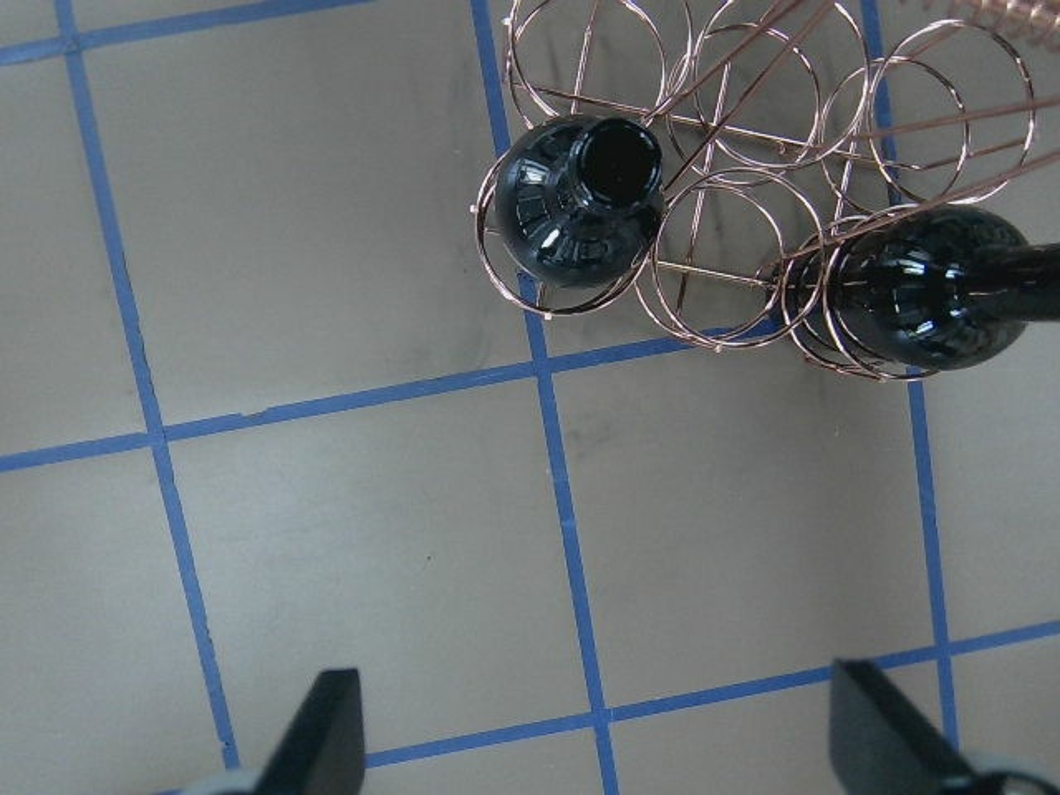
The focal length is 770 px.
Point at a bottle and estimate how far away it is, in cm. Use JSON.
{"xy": [580, 197], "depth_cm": 22.9}
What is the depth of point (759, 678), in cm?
51.7
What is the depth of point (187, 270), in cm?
46.8
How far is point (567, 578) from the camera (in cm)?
50.3
